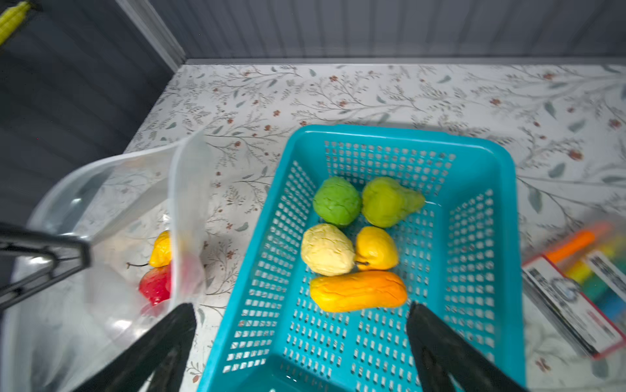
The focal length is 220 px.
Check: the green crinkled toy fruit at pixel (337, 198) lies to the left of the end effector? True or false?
False

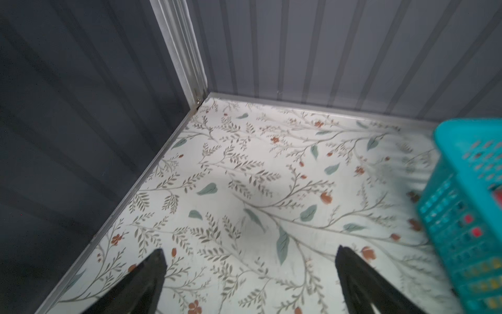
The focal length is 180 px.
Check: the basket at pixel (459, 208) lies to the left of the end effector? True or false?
False

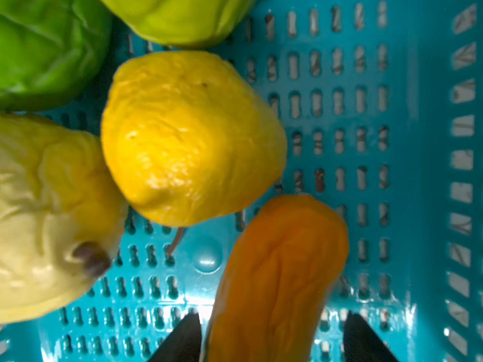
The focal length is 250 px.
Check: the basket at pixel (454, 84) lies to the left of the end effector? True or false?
False

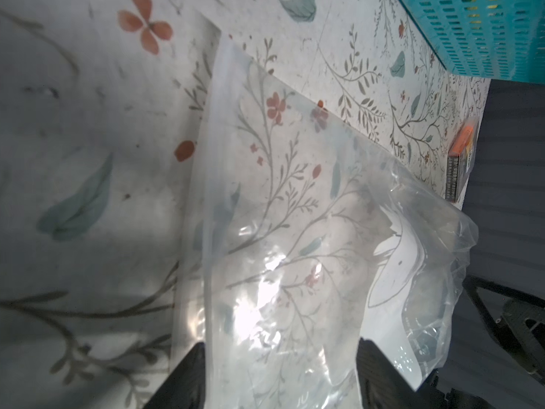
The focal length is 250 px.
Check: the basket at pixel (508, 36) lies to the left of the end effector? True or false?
False

